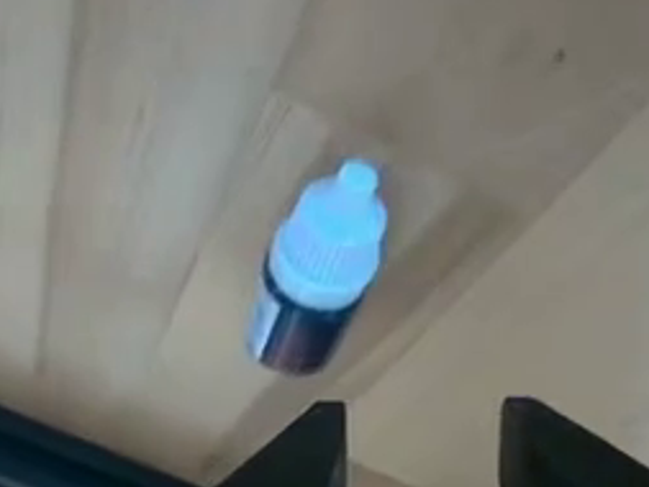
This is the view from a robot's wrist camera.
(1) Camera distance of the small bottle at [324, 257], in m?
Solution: About 0.131 metres.
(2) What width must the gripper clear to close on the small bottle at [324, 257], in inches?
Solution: It's about 0.7 inches across.
